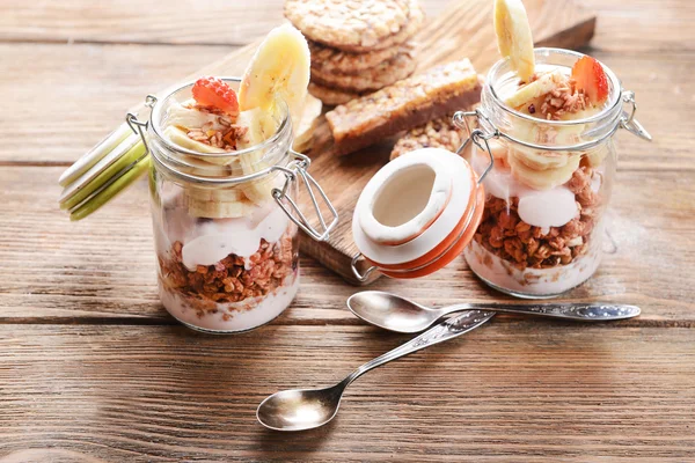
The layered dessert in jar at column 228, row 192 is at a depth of 58 centimetres.
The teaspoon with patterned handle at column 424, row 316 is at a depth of 62 centimetres.
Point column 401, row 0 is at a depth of 75 centimetres.
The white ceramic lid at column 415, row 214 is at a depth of 61 centimetres.
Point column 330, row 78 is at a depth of 75 centimetres.
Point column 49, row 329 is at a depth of 62 centimetres.
